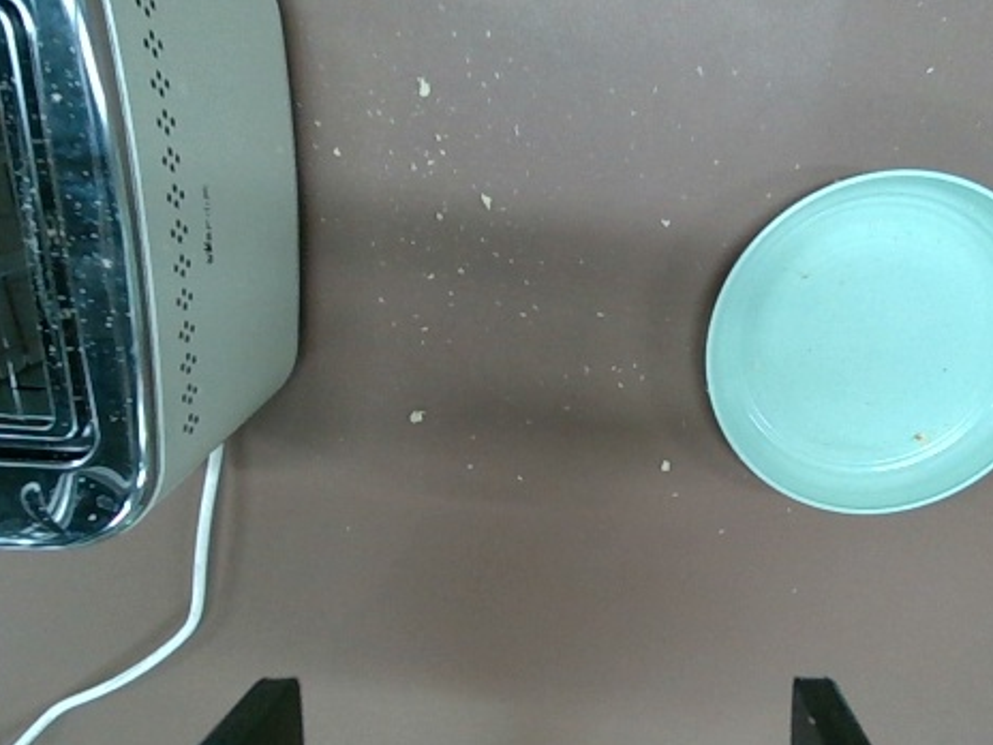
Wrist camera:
Getting the fingertips onto the toaster near (105,223) requires moving 15.5 cm left, 10.5 cm up and 11.9 cm forward.
